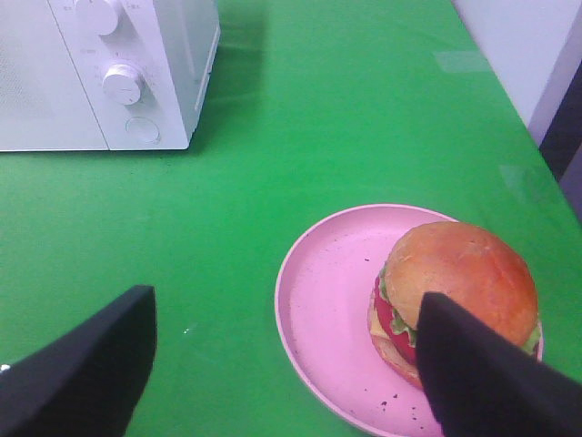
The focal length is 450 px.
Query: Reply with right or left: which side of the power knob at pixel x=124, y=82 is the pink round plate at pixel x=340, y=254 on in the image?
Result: right
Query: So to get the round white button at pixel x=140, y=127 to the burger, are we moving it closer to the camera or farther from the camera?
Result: closer
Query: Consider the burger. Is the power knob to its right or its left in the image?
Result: left
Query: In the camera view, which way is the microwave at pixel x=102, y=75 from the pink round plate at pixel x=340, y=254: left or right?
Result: left
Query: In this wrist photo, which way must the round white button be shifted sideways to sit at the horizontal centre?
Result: right
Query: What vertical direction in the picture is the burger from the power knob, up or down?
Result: down
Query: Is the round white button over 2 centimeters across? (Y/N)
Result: Y
